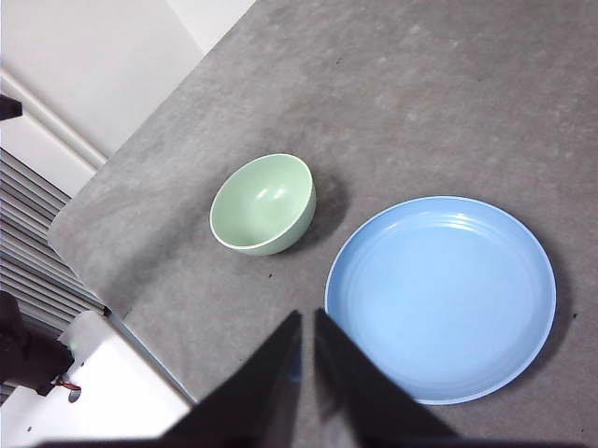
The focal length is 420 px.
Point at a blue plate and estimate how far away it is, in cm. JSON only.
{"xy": [441, 289], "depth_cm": 39.3}
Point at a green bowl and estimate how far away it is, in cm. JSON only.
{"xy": [263, 210], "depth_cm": 55.0}
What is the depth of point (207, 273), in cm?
53.1
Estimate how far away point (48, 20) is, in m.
1.156
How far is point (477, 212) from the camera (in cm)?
40.4
